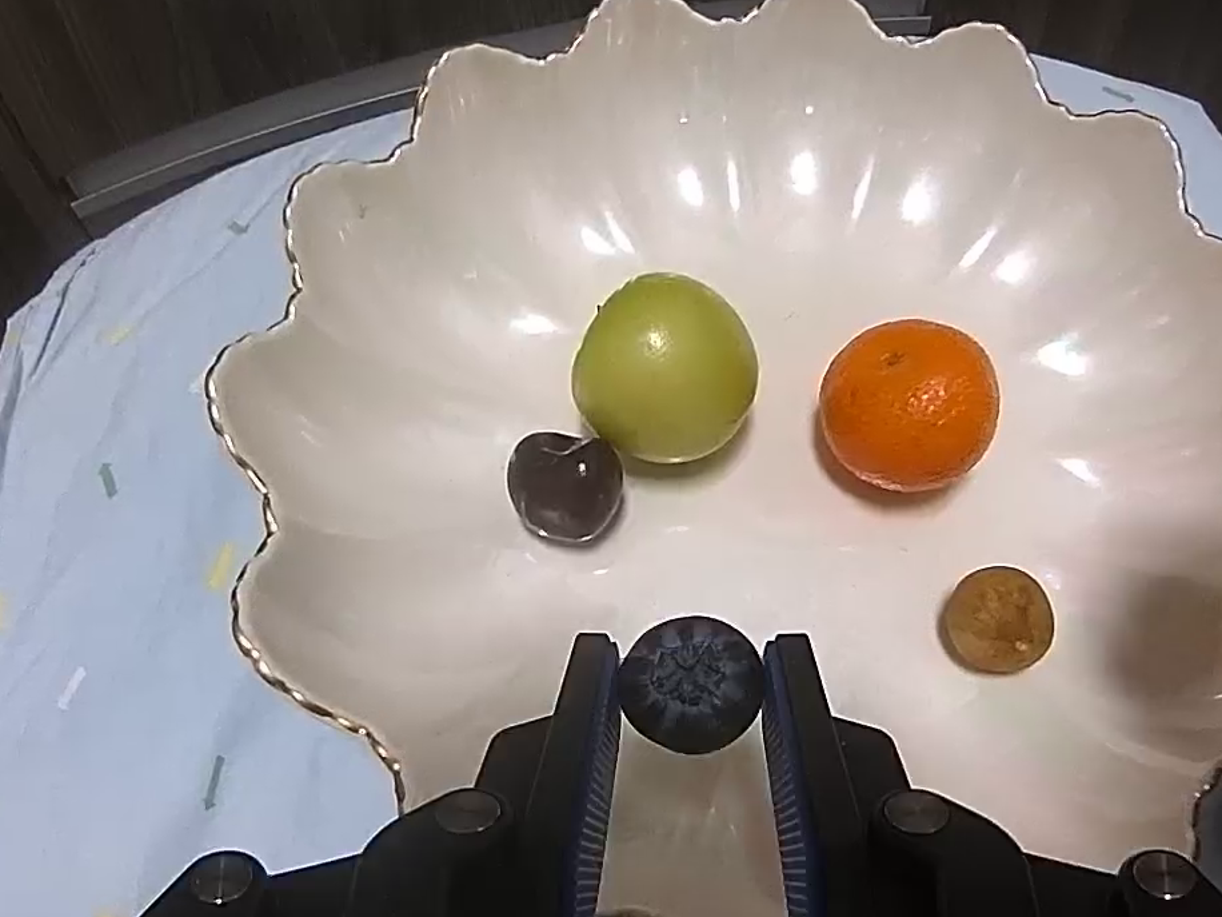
If the camera were level and pointing due south, would the white scalloped bowl at pixel (835, 172) be toward the east or west?
Answer:
West
Which half of the photo could you skip when looking for the part of the white scalloped bowl at pixel (835, 172), right or left?
Answer:
Left
If a printer prints this photo starting from its bottom edge, which of the green fruit at pixel (666, 366) or the dark cherry at pixel (687, 678) gets printed first?
Answer:
The dark cherry
